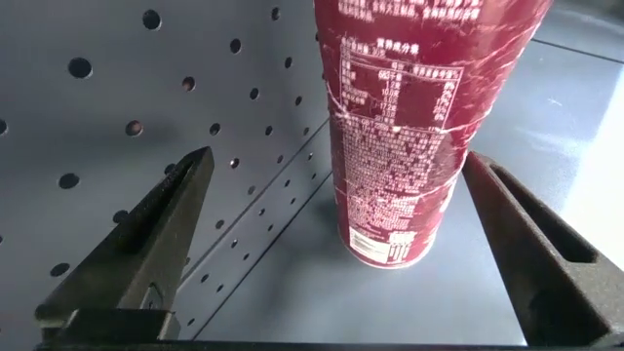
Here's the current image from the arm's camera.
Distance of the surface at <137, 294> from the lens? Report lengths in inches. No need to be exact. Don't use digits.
three inches
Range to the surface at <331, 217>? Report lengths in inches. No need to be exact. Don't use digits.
nine inches
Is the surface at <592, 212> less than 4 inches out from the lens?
no
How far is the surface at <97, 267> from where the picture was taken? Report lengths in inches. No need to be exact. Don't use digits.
three inches
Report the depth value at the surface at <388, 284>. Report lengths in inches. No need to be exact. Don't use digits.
eight inches
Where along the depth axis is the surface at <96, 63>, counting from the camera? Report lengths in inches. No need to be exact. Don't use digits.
three inches
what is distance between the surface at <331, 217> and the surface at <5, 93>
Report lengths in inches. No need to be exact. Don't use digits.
seven inches
